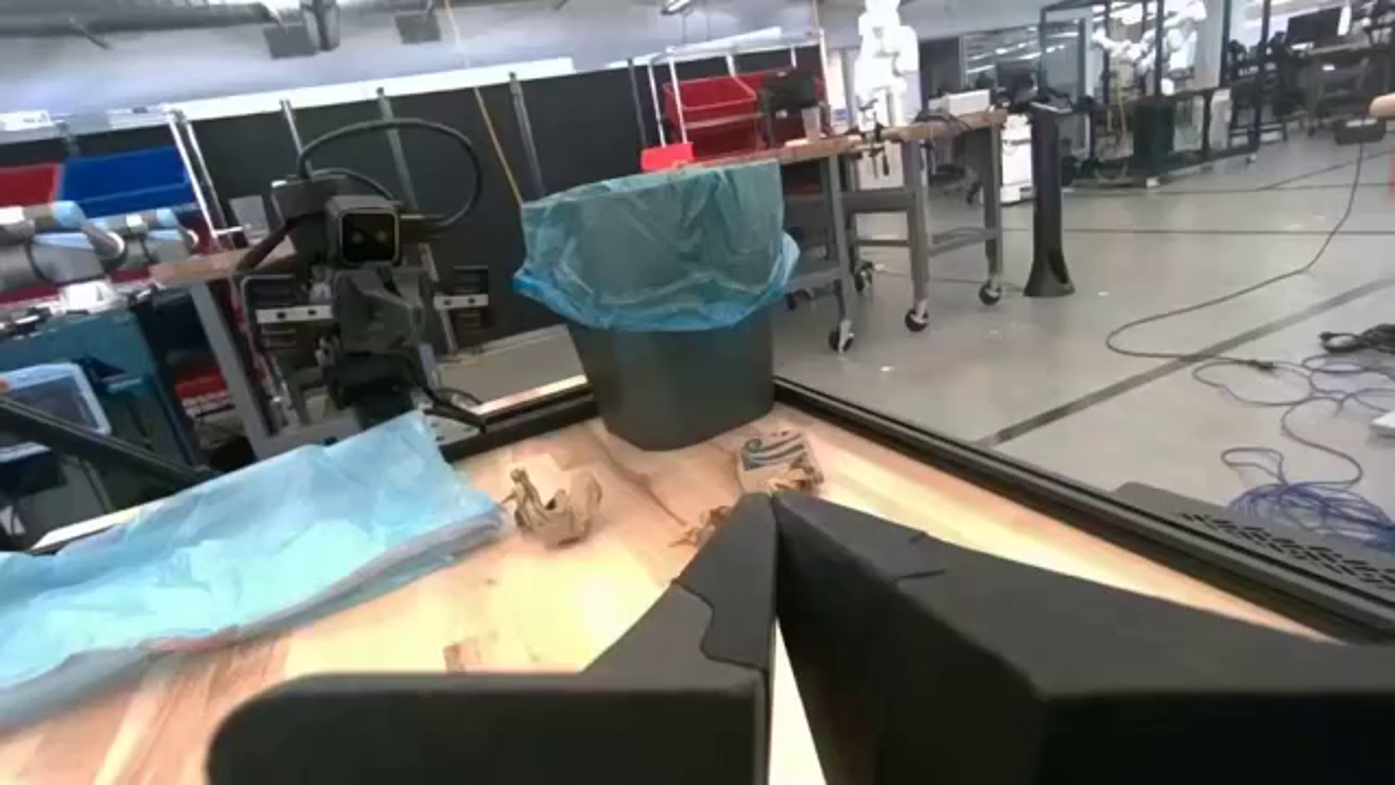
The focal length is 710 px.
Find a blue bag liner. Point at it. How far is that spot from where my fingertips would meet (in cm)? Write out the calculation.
Where the fingertips would meet: pixel (768, 516), depth ≈ 10.9 cm
Blue bag liner: pixel (661, 249), depth ≈ 57.4 cm
Ahead = object depth - fingertip depth = 57.4 - 10.9 = 46.5 cm
Right of the fingertips ≈ -4.2 cm
Down from the fingertips ≈ -13.8 cm
Straight-line distance = sqrt(ahead^2 + right^2 + down^2) = sqrt(46.5^2 + (-4.2)^2 + (-13.8)^2) = 48.7 cm
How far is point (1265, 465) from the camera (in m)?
1.865
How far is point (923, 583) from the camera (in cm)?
6.5
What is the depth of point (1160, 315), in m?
3.110
